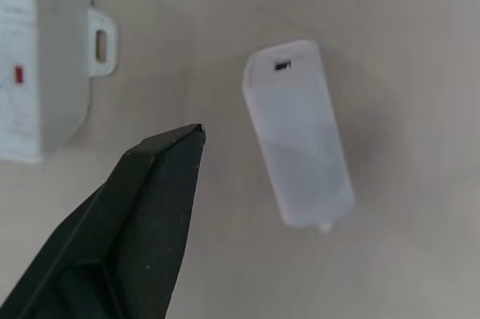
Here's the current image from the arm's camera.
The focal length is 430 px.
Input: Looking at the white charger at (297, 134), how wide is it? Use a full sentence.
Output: To fit around the white charger at (297, 134), the fingers should spread 22 millimetres.
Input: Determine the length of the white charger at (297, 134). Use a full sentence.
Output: Judging from the image, the white charger at (297, 134) is about 56 millimetres long.
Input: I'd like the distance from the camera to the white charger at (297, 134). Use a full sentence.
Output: From the lens, the white charger at (297, 134) is about 117 millimetres away.
